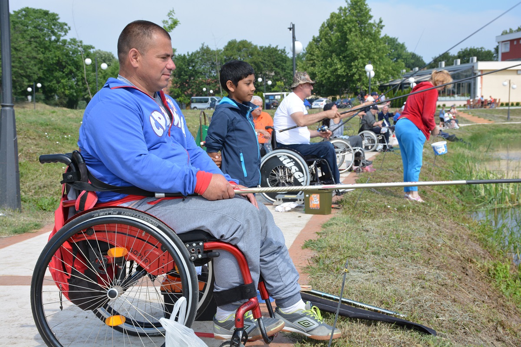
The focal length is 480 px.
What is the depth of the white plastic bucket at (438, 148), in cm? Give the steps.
Opposite edges: (431, 145), (446, 142)
True size ≈ 25.4 cm
Size in pixels = √((446 − 431)² + (145 − 142)²) = 15 px
Distance from the camera = focal length × true size ÷ size in pixels = 480 × 25.4 ÷ 15 = 812.8 cm
